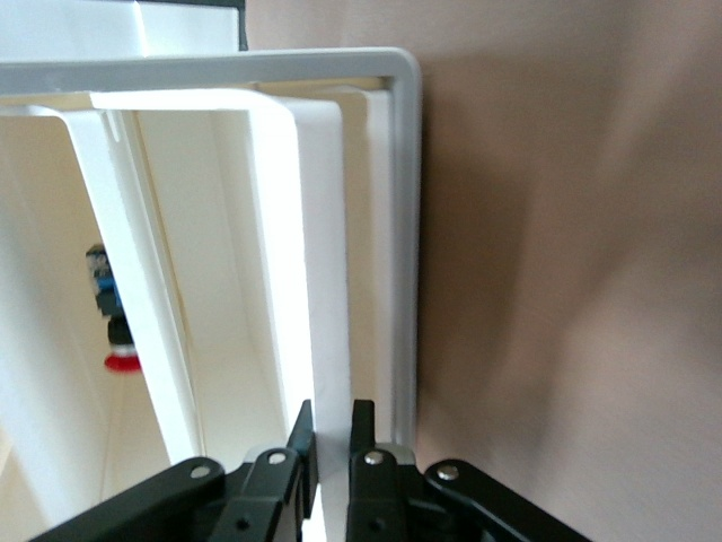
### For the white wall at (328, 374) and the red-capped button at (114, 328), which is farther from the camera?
red-capped button

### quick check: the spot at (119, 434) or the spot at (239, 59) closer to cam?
spot at (239, 59)

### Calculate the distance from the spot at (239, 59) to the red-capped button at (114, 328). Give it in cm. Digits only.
17.0

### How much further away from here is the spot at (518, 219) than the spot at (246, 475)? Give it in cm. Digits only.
7.0

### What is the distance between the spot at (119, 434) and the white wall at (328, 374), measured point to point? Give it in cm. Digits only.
30.9

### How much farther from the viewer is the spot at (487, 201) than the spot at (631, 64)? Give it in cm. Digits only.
7.1

